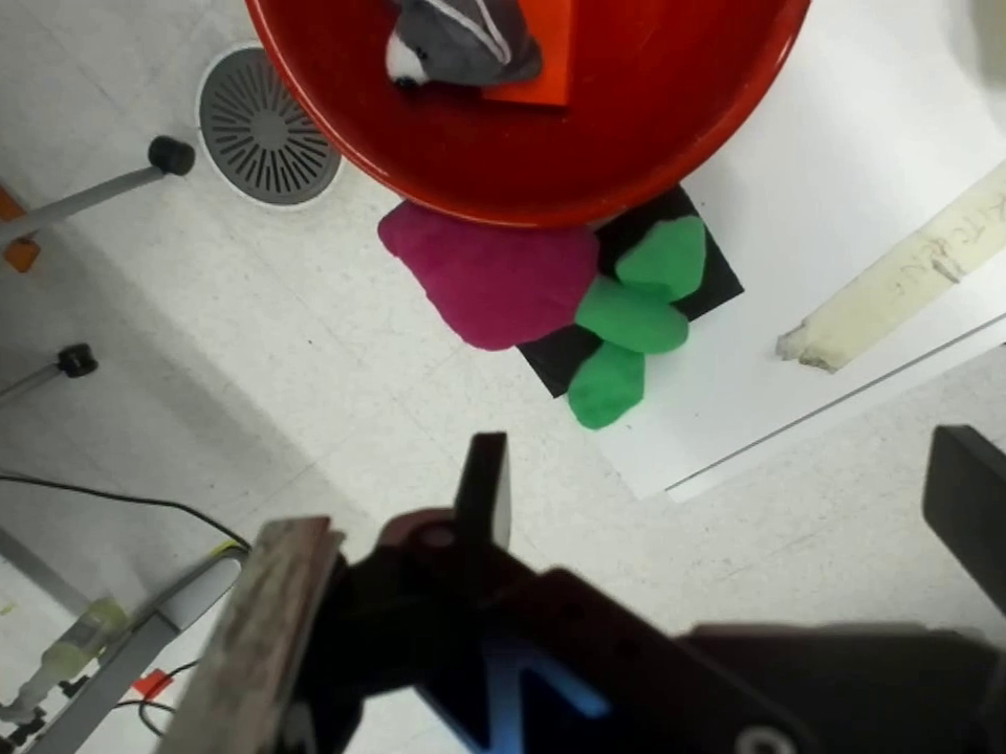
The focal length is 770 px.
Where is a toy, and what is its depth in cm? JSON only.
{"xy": [511, 281], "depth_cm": 25.6}
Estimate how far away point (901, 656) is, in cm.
9.1
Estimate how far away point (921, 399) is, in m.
1.193
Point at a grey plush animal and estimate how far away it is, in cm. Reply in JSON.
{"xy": [460, 43], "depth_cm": 21.7}
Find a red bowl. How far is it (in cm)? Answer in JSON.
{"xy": [525, 165], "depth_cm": 24.8}
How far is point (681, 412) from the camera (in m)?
0.311
